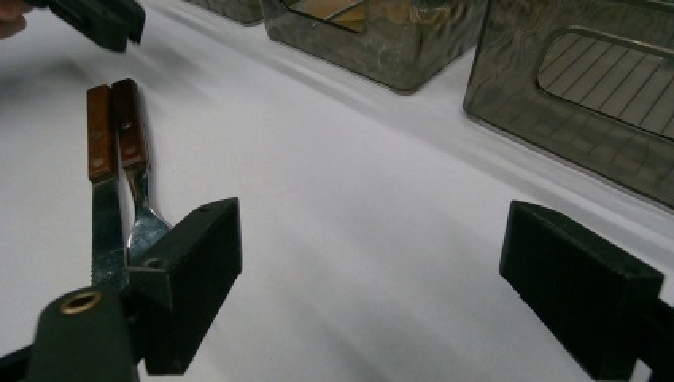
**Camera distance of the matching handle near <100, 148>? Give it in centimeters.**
It's about 20.2 cm away.

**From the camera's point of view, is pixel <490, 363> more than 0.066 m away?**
Yes.

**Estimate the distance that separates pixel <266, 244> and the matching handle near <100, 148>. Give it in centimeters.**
Looks like 12.4 cm.

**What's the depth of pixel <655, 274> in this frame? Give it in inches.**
About 2.4 in from the camera.

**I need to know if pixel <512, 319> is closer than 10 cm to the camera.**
No.

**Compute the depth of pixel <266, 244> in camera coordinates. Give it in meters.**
That's 0.161 m.

